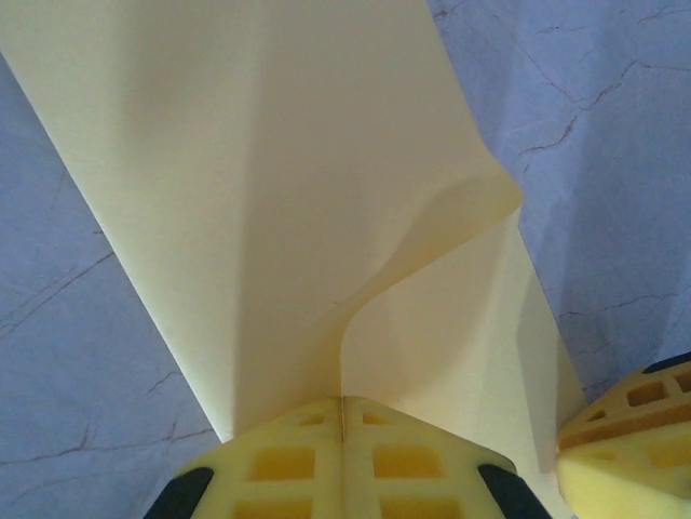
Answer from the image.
Operator: To get my fingers lined up with the paper at pixel x=271, y=195, which way and how far do I move sideways?
Robot: Left 0.6 inches.
Operator: Up-down offset from the TCP line to the paper at pixel x=271, y=195, per the wrist camera?
Robot: Up 1.8 inches.
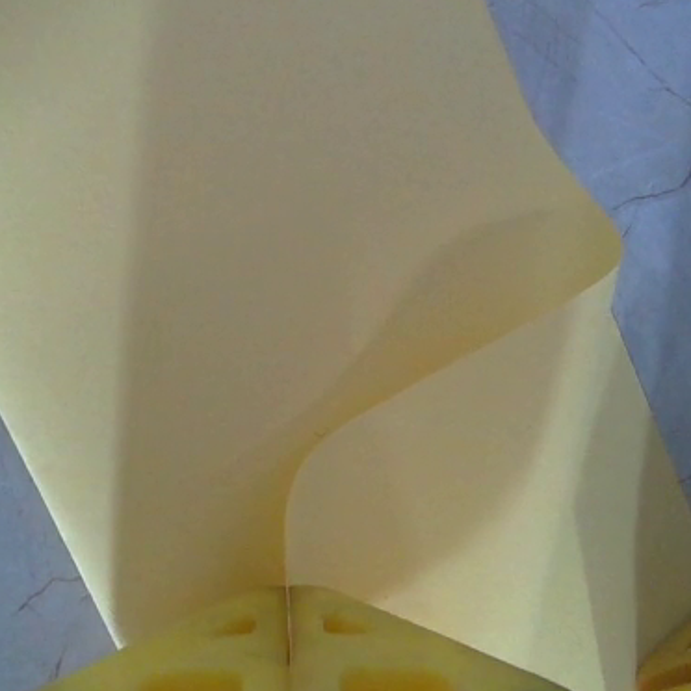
Operator: Up-down offset from the TCP line to the sheet at pixel x=257, y=240, per the wrist camera?
Robot: Up 1.7 inches.
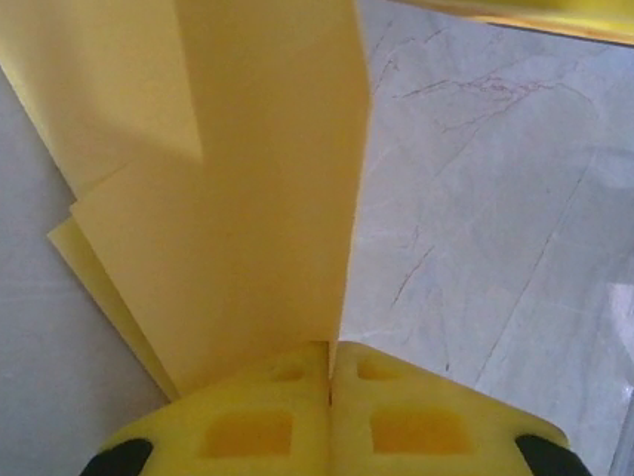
Operator: Up-down offset from the TCP line to the paper at pixel x=215, y=95, per the wrist camera?
Robot: Up 1.6 inches.
